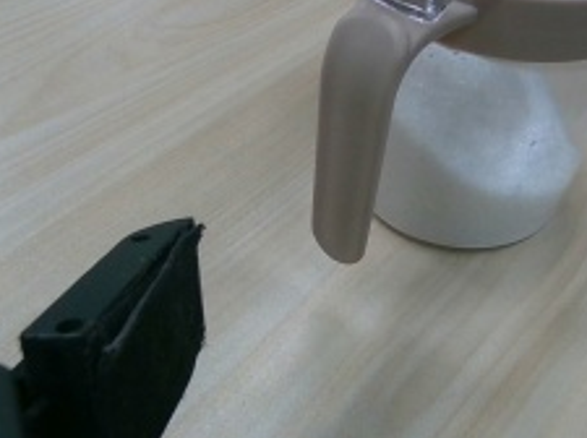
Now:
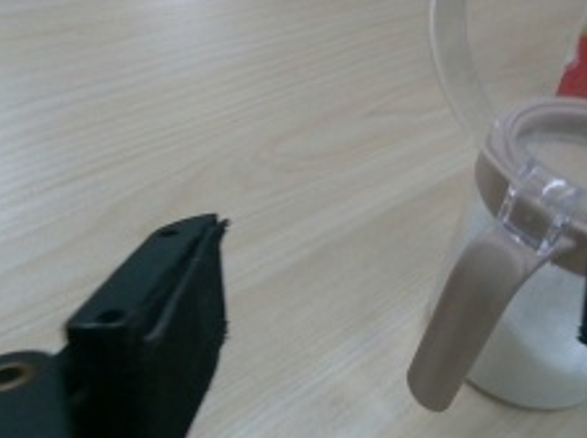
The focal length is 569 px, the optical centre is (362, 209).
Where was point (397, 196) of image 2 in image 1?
[307, 52]
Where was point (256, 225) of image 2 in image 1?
[142, 104]
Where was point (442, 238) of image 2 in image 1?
hidden
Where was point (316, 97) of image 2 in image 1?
out of view
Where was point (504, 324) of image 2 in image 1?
[422, 151]
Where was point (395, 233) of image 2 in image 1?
[306, 90]
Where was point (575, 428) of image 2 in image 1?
[526, 264]
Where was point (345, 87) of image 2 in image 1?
out of view
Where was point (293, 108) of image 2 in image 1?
out of view
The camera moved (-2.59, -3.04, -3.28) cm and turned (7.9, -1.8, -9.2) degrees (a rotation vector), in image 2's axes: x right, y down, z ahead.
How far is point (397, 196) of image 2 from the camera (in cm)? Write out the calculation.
Same point in image 1: (307, 52)
Lens distortion: small
Without the rotation = (307, 52) rotated by (-7.9, 1.8, 9.2) degrees = (345, 129)
Parallax in y = 129 - 196 = -67 px
Pixels from centre = 129 - 209 = -80 px
Depth = (focal length * move down - pixels from centre * move ahead) / parallax = (569 * (-3.04) - (-80) * (-3.28)) / (-67) = (-1729.76 - 262.4) / (-67) = -1992.16 / (-67) = 29.7 cm
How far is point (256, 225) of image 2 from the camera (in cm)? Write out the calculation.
Same point in image 1: (142, 104)
Lens distortion: small
Without the rotation = (142, 104) rotated by (-7.9, 1.8, 9.2) degrees = (179, 153)
Parallax in x = 179 - 256 = -77 px
Pixels from centre = 179 - 362 = -183 px
Depth = (focal length * move right - pixels from centre * move ahead) / parallax = (569 * (-2.59) - (-183) * (-3.28)) / (-77) = (-1473.71 - 600.24) / (-77) = -2073.95 / (-77) = 26.9 cm
